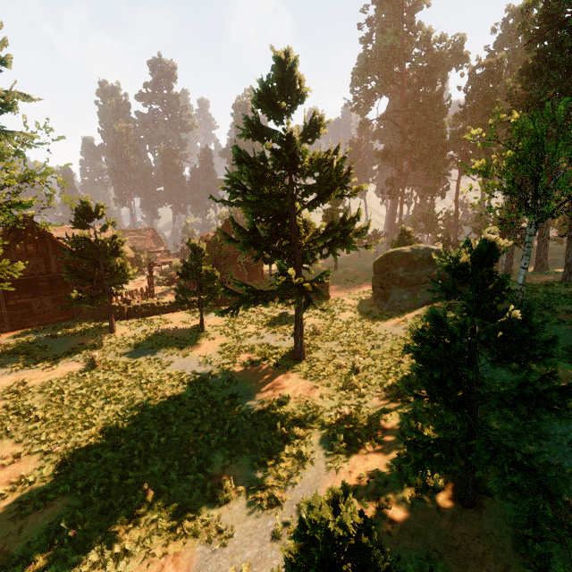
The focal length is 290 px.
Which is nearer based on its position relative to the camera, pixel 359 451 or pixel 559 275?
pixel 359 451

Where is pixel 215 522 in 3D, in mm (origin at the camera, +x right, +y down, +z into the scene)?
(-1929, 6499, 7863)

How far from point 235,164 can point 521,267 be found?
1590 centimetres

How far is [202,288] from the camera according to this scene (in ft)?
65.0

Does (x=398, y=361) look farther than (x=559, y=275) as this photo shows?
No

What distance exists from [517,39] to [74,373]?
3130 inches

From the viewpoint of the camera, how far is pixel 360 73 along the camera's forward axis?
50844 mm

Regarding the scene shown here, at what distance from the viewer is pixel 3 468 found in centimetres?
977

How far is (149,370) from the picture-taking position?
49.2 ft

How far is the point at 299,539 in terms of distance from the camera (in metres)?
3.53

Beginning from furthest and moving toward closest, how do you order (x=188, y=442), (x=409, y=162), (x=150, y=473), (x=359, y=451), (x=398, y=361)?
(x=409, y=162)
(x=398, y=361)
(x=188, y=442)
(x=150, y=473)
(x=359, y=451)

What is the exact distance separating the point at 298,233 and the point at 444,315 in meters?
9.20

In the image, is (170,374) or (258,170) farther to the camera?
(170,374)

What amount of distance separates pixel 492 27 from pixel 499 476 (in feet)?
256

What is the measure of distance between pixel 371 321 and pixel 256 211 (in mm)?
11314

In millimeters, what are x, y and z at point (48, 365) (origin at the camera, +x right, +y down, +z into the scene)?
(-12517, 4219, 15086)

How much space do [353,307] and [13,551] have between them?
22.2 metres

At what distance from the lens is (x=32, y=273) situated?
69.4 ft

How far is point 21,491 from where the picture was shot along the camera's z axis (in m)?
9.04

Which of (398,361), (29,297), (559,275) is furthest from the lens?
(559,275)

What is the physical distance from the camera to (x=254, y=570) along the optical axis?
6.17m

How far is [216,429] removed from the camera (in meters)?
11.3

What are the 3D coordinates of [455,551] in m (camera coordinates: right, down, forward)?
(3.44, 5.40, 5.80)
